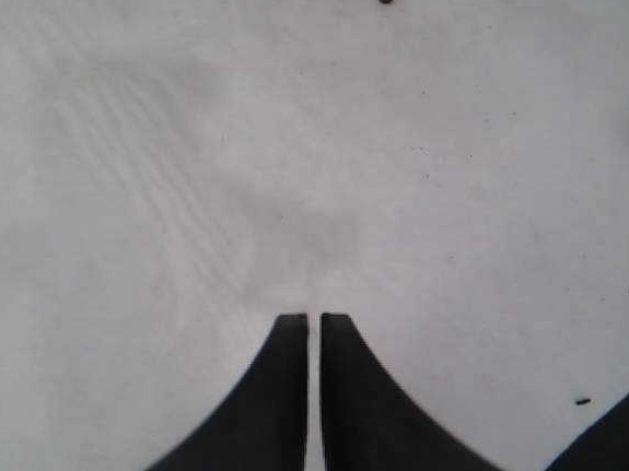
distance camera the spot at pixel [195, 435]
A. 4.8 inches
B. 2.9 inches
B. 2.9 inches
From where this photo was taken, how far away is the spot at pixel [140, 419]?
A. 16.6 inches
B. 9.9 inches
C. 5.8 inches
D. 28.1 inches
B. 9.9 inches
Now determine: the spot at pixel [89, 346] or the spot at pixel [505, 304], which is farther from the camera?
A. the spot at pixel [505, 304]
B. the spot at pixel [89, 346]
A. the spot at pixel [505, 304]
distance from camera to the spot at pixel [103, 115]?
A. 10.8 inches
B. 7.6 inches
A. 10.8 inches
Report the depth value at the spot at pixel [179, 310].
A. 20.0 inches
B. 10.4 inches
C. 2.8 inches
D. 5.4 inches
B. 10.4 inches
